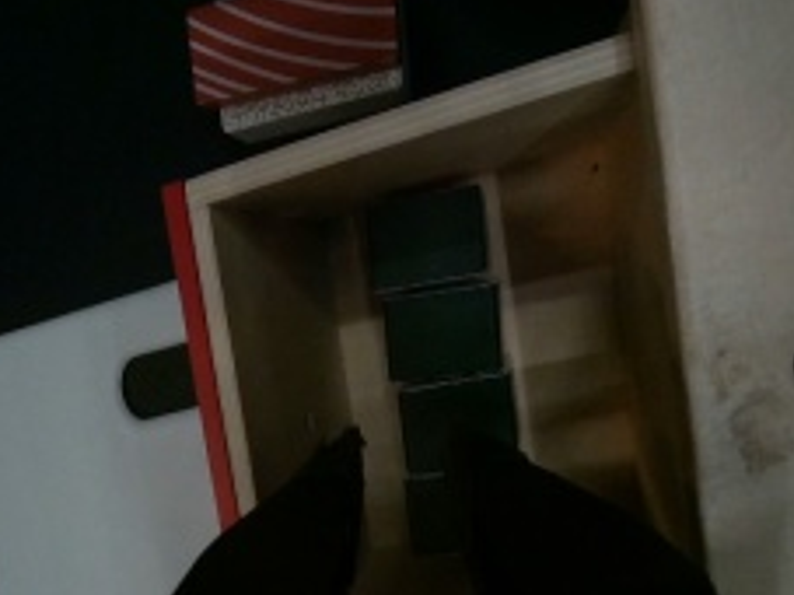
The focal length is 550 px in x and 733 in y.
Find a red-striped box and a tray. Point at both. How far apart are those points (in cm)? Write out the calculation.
Red-striped box: pixel (292, 26), depth: about 19.0 cm
Tray: pixel (592, 323), depth: about 20.4 cm
Offset across the image: about 13.4 cm
Depth offset = 20.4 - 19.0 = 1.4 cm
Distance = sqrt(offset across the image^2 + depth offset^2) = sqrt(13.4^2 + 1.4^2) = 13.5 cm
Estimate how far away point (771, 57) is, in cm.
9.9
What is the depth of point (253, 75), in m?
0.195
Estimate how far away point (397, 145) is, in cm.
12.8
